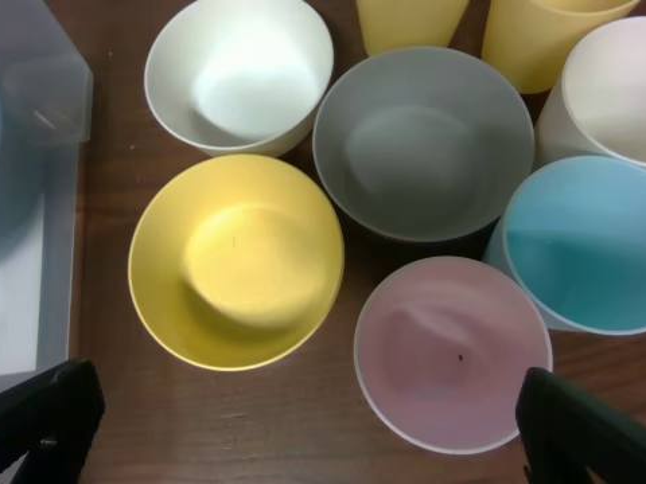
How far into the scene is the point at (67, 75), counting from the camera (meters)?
approx. 0.297m

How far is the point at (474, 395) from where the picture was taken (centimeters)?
approx. 22.6cm

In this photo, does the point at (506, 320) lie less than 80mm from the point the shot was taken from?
no

